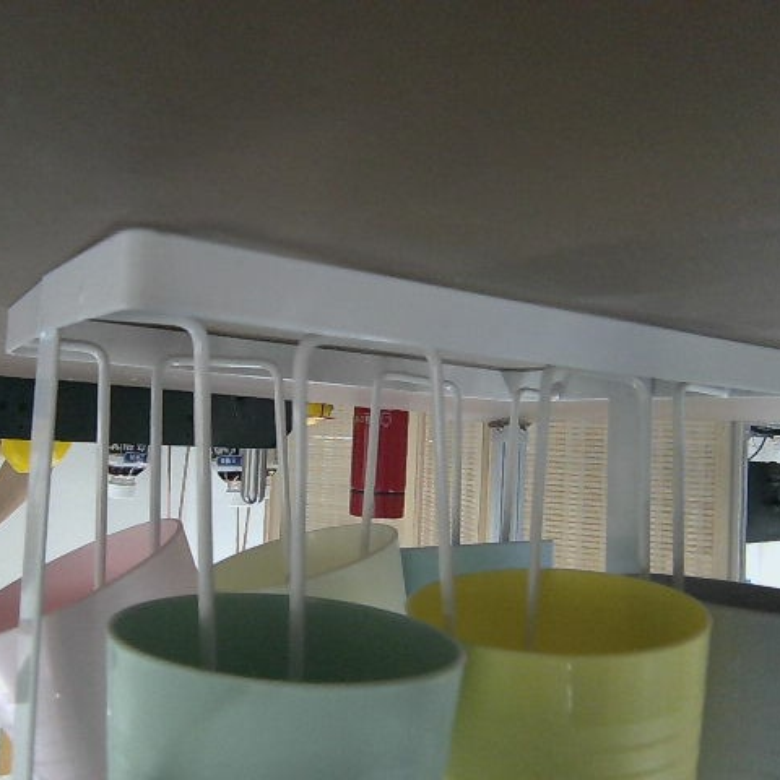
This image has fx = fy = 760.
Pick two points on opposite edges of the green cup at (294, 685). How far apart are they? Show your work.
Physical size ≈ 6.7 cm
Edges: (108, 685), (459, 685)
Size in the image = 459 - 108 = 351 px
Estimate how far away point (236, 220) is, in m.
0.125
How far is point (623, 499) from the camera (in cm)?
29.5
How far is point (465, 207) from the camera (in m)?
0.112
